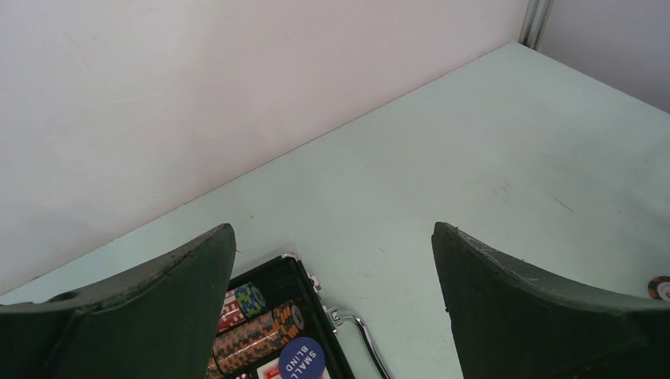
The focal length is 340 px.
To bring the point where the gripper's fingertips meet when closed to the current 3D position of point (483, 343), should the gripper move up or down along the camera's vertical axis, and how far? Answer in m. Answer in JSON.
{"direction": "down", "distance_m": 0.027}

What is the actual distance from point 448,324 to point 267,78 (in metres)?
0.387

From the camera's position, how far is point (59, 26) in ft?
1.084

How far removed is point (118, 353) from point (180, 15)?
1.314ft

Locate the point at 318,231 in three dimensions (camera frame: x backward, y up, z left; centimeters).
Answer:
(-46.5, -5.6, 2.5)

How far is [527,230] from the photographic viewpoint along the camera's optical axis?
41.8cm

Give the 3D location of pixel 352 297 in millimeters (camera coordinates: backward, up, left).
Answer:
(-401, -126, -19)

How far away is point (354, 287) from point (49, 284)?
0.438 meters

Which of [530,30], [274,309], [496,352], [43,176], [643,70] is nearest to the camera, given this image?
[496,352]

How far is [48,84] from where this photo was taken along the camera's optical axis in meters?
0.356

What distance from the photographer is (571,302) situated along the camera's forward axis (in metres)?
0.065

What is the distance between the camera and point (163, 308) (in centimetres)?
8.8

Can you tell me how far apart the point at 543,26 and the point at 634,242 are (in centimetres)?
45.5

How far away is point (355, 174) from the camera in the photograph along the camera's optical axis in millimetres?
517

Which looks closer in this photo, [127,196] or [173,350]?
[173,350]

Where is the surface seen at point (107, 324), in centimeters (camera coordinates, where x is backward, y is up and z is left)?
(-6.7, -2.7, 4.6)

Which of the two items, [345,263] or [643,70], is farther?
[643,70]

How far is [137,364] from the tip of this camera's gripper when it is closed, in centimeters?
8.7

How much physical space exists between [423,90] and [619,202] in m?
0.339

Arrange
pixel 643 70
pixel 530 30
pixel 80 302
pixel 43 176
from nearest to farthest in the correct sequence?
1. pixel 80 302
2. pixel 43 176
3. pixel 643 70
4. pixel 530 30

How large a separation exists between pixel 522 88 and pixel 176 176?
1.916 ft

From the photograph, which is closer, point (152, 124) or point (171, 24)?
point (171, 24)

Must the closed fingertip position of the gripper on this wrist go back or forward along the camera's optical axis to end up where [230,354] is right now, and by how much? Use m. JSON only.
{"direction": "forward", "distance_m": 0.193}

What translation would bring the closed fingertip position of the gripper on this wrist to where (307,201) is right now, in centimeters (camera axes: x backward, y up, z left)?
(-34.9, 0.2, 4.1)

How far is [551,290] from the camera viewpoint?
7.4 cm

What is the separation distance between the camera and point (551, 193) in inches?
17.50

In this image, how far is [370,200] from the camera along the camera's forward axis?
0.484 meters
